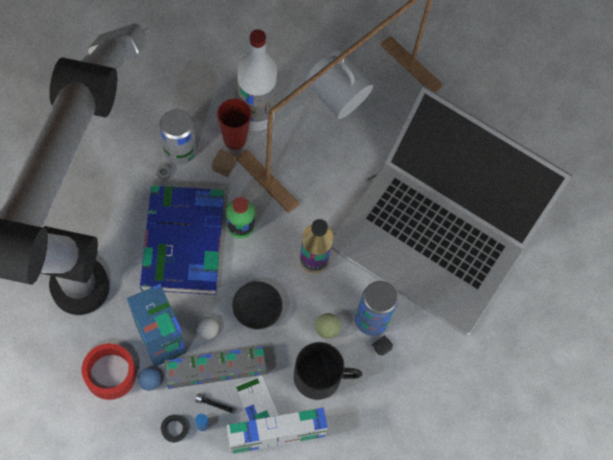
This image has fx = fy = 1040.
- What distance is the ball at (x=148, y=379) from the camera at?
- 1.91 m, roughly.
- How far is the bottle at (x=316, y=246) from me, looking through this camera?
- I'd estimate 1.92 m.
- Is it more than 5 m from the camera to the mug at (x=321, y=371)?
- No.
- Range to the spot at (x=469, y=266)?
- It's 2.06 m away.
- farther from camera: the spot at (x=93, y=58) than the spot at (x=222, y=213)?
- No.
